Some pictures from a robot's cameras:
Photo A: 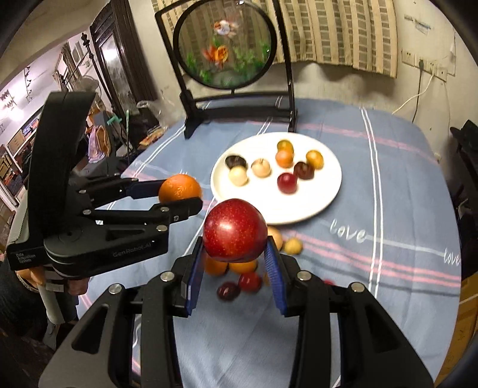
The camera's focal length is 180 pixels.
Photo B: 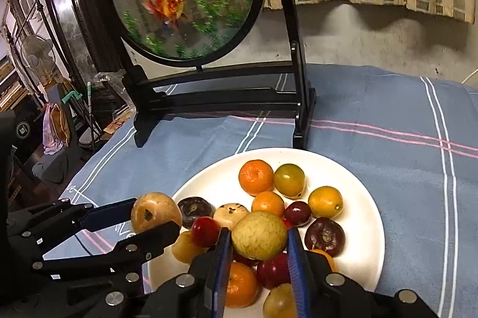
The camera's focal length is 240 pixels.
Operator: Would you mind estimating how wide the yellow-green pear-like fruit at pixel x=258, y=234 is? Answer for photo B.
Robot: About 27 mm, judging by the image.
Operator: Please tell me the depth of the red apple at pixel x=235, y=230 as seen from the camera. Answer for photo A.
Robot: Around 98 mm.
